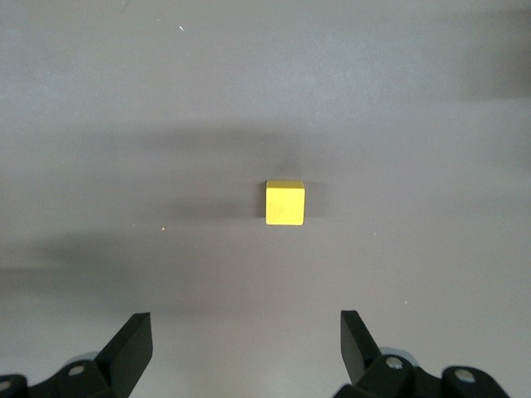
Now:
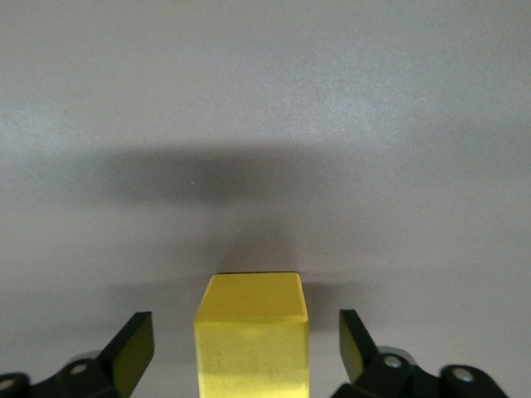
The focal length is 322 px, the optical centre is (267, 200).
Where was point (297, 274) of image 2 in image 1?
[301, 181]
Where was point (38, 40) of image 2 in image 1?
[210, 84]
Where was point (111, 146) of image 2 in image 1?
[234, 125]
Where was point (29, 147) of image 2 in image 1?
[201, 124]
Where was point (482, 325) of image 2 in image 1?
[377, 205]
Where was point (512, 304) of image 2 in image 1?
[389, 197]
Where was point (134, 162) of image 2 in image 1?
[243, 132]
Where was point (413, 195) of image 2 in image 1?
[351, 150]
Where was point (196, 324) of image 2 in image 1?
[269, 189]
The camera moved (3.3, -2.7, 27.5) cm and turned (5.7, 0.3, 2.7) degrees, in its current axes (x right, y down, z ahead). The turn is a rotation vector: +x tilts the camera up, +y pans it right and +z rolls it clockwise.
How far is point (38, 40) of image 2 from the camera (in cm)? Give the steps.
Same point in image 1: (210, 84)
Lens distortion: small
Without the rotation = (210, 84) rotated by (-5.7, -0.3, -2.7) degrees = (205, 122)
Disparity in x = 205 - 38 = 167 px
Pixels from centre = 205 - 267 = -62 px
Depth = (focal length * move right - pixels from centre * move ahead) / disparity = (322 * 3.3 - (-62) * 27.5) / 167 = (1062.6 - (-1705)) / 167 = 2767.6 / 167 = 16.6 cm
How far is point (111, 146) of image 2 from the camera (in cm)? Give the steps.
Same point in image 1: (234, 125)
Lens distortion: small
Without the rotation = (234, 125) rotated by (-5.7, -0.3, -2.7) degrees = (230, 160)
Disparity in x = 230 - 111 = 119 px
Pixels from centre = 230 - 267 = -37 px
Depth = (focal length * move right - pixels from centre * move ahead) / disparity = (322 * 3.3 - (-37) * 27.5) / 119 = (1062.6 - (-1017.5)) / 119 = 2080.1 / 119 = 17.5 cm
